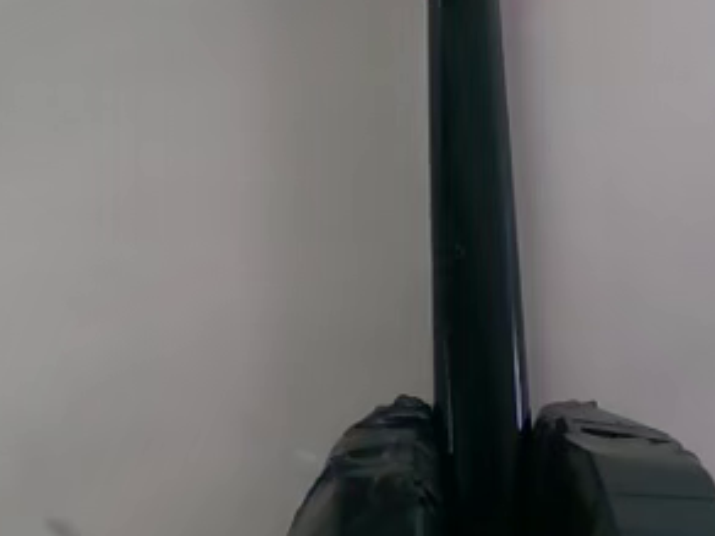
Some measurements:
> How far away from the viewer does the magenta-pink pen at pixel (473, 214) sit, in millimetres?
98 mm
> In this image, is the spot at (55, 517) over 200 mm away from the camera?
no
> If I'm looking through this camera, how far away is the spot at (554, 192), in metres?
0.114 m
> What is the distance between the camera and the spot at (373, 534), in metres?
0.068 m
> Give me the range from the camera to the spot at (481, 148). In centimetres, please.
10.2 cm
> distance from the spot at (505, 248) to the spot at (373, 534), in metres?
0.038 m
